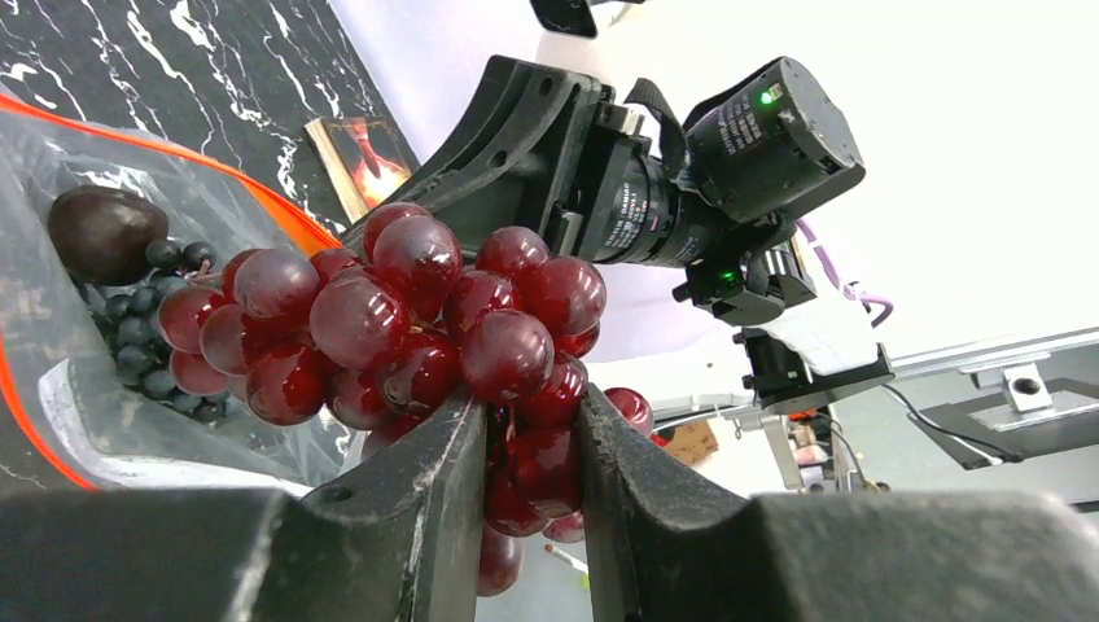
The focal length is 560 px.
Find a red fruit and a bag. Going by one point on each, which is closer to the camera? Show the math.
Red fruit: at (509, 342), depth: about 11.6 cm
Bag: at (115, 441), depth: about 34.2 cm
Compare the depths: 11.6 < 34.2
Answer: red fruit
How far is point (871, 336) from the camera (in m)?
0.461
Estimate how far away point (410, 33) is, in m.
0.718
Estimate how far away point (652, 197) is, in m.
0.254
